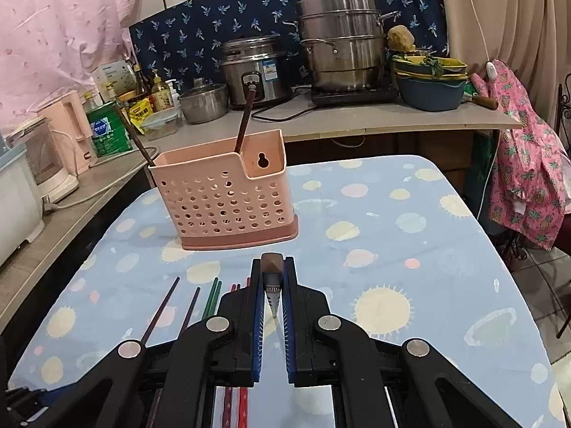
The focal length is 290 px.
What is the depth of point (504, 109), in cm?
69.3
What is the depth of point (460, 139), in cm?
73.3
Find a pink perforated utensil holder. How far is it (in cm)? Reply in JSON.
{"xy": [225, 199], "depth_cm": 38.1}
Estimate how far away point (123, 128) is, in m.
0.84
